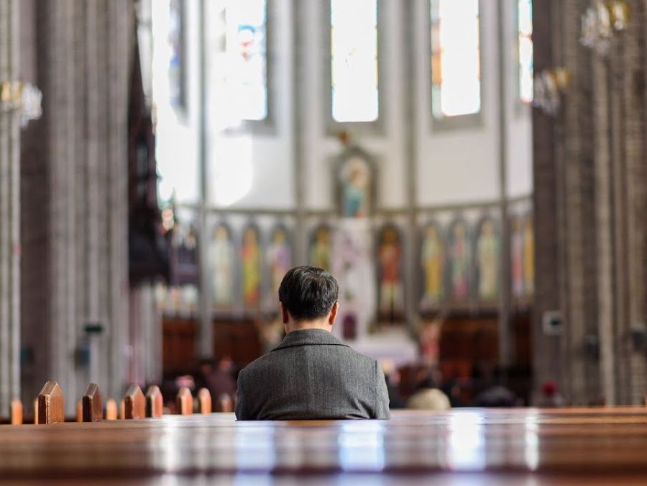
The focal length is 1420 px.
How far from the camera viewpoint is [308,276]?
5269 millimetres

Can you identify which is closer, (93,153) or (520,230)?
(93,153)

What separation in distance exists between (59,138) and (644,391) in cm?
1057

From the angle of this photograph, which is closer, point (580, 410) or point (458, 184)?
point (580, 410)

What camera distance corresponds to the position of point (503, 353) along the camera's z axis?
32.0 meters

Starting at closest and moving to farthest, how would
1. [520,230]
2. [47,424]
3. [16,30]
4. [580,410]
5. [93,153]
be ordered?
[47,424], [580,410], [16,30], [93,153], [520,230]

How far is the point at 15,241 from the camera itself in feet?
65.9

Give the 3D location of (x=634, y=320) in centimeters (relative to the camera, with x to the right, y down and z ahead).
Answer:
(406, 100, 1854)

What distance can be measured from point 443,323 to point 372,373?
2832 centimetres

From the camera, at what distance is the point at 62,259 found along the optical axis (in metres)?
23.4

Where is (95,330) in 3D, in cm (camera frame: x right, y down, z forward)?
(-379, 145, 2348)

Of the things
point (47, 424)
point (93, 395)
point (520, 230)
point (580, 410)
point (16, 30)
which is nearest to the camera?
point (47, 424)

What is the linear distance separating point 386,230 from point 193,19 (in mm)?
6912

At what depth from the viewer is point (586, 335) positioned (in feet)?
73.3

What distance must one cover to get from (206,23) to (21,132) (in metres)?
11.2

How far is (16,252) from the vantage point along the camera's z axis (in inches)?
800

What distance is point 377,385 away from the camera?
17.0 feet

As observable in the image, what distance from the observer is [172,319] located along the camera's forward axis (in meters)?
31.7

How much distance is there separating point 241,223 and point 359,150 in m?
3.48

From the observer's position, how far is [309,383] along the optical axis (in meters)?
5.12

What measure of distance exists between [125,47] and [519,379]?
10719 mm

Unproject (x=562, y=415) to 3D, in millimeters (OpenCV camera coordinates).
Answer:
(893, 645, 5302)

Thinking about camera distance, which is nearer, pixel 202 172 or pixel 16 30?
pixel 16 30
